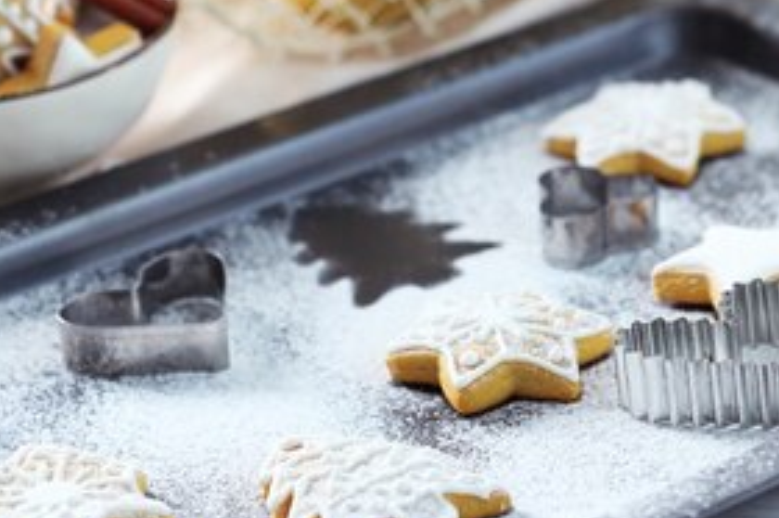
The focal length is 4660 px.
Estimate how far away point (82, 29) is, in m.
1.509
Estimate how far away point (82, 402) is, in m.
1.361
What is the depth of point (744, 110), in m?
1.527
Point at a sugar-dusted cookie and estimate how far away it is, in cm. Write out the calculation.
Position in the image: (371, 502)
Edges: (265, 499), (510, 505)
Apparent size = sqrt((510 - 265)**2 + (505 - 499)**2) = 245 px
Real size ~ 6.7 cm
Depth = focal length * real size / apparent size = 4660 * 6.7 / 245 = 127.4 cm
